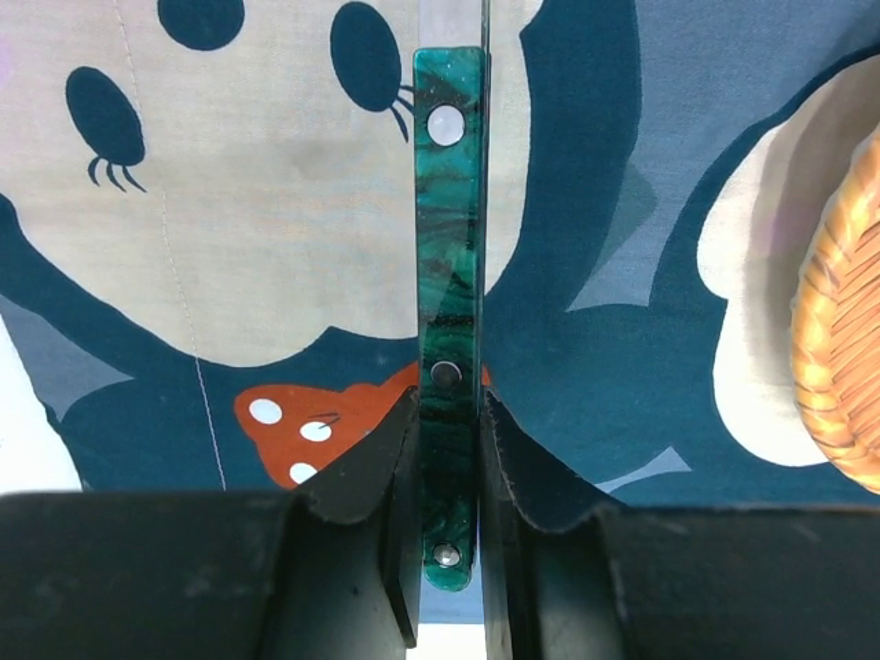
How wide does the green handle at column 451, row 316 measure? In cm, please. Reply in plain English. It's about 1.2 centimetres across.
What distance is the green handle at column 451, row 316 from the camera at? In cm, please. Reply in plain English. Looks like 10.8 centimetres.
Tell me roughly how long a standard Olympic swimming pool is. A standard Olympic swimming pool is 50 metres long.
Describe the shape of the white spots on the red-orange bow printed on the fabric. Round to slightly oval
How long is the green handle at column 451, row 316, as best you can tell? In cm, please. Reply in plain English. I'd guess 11.7 centimetres.
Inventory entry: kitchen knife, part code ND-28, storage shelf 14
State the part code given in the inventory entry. ND-28
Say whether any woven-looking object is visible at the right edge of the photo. Yes, a woven-looking object is partly in view at the right edge.
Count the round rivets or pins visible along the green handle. Three
